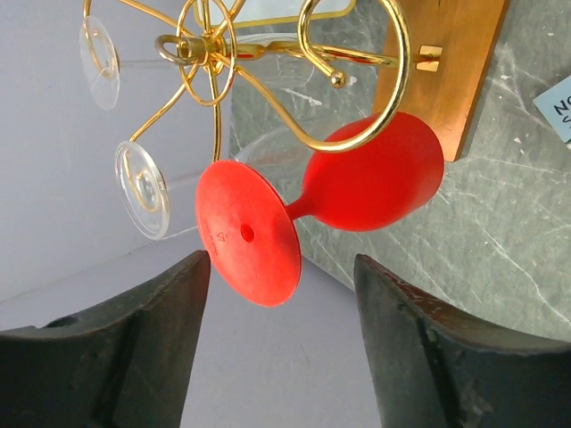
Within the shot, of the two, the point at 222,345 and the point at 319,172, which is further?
the point at 222,345

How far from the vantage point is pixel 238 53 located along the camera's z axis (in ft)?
0.656

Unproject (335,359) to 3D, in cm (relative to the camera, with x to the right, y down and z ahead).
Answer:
(7.6, 21.3, 51.7)

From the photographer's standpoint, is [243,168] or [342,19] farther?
[342,19]

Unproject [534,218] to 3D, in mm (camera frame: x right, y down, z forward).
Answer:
(274, 2, 378)

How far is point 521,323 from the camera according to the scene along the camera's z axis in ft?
1.380

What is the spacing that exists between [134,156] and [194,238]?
0.514 m

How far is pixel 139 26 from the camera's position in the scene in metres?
0.513

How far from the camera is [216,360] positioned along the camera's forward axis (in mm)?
495

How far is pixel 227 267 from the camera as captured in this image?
0.621ft

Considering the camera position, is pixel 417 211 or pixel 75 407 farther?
pixel 417 211

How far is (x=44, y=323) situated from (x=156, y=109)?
1.237 ft

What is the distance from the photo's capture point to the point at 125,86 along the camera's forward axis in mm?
537

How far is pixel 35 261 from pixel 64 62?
1.013 feet

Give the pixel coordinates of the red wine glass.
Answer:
[374,175]

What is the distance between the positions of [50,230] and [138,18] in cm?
35.3

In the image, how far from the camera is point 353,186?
0.203 metres

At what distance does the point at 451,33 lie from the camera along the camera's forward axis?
36.5 cm
